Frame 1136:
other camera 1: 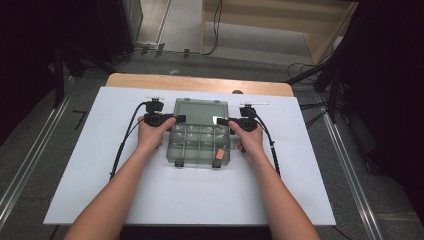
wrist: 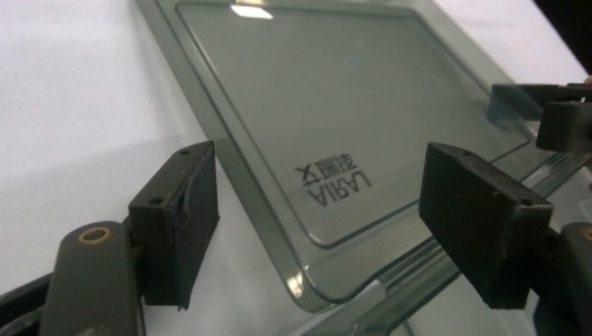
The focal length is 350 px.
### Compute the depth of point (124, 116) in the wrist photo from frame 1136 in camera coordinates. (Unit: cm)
10.7 cm

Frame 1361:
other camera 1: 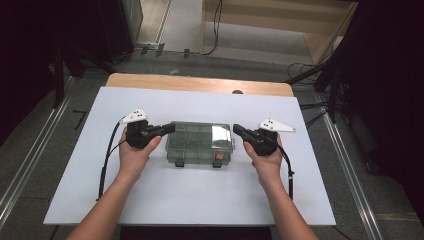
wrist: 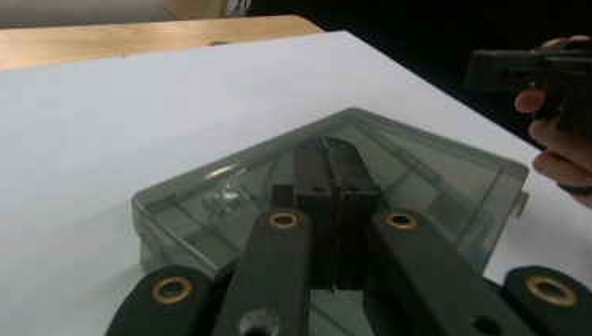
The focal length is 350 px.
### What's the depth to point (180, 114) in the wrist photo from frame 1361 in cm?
28.4 cm

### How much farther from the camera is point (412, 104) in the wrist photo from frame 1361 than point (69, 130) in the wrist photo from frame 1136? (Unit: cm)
35.7 cm

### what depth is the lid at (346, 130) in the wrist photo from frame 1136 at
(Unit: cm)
15.1 cm

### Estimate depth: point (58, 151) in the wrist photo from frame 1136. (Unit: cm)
9.4 cm

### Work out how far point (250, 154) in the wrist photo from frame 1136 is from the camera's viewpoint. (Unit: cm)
11.1 cm

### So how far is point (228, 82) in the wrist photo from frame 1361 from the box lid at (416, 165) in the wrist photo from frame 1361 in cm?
19.7 cm

